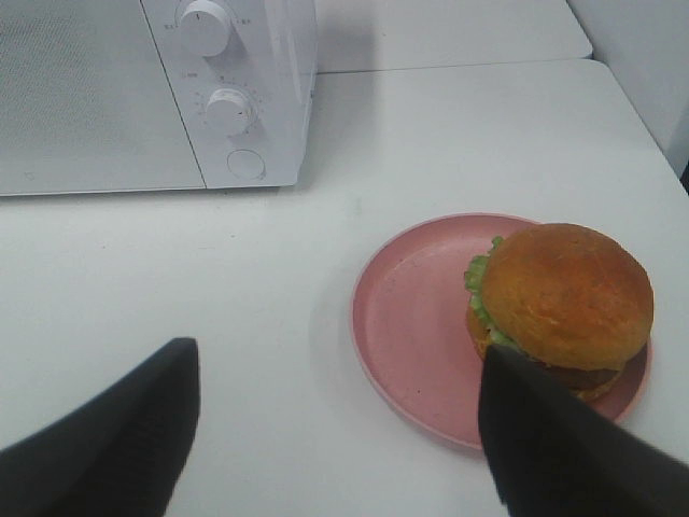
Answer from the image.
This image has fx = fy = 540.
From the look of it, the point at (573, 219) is 490 millimeters from the camera.
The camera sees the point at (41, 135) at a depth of 484 millimeters.
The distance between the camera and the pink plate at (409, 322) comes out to 421 millimeters.
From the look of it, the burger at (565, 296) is 307 millimeters from the camera.
